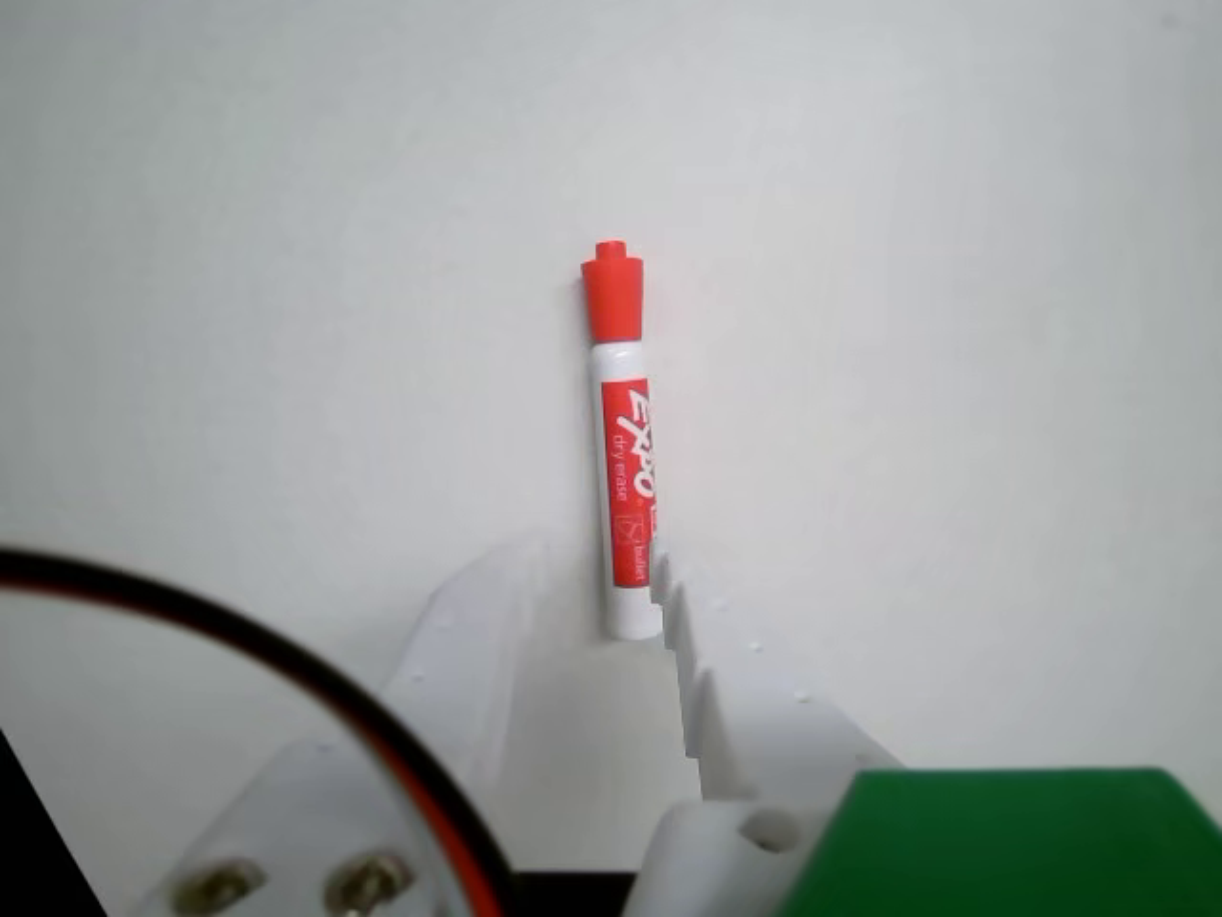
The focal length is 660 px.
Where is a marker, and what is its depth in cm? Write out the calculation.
Location: (613, 276)
Opposite edges: (611, 241), (634, 639)
Size in the image = √((634 - 611)² + (639 - 241)²) = 399 px
Real size ≈ 11.4 cm
Depth = focal length × real size / size in the image = 660 × 11.4 / 399 = 18.9 cm
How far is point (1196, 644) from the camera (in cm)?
20.6
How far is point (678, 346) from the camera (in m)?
0.20
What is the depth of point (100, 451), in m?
0.22
